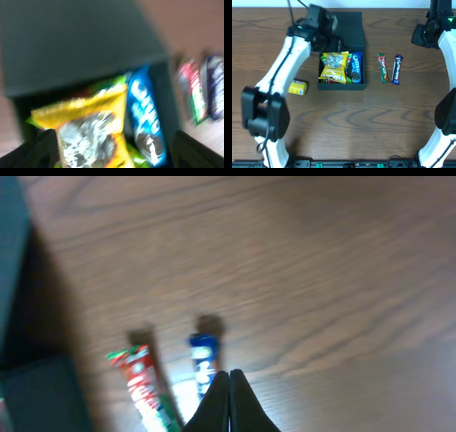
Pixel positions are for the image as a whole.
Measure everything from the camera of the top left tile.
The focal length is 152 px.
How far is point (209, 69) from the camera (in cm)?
31.9
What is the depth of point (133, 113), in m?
0.243
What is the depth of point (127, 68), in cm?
19.3
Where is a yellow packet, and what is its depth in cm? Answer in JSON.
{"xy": [88, 135], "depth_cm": 19.1}
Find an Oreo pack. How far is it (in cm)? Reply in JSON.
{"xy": [146, 116], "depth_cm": 24.0}
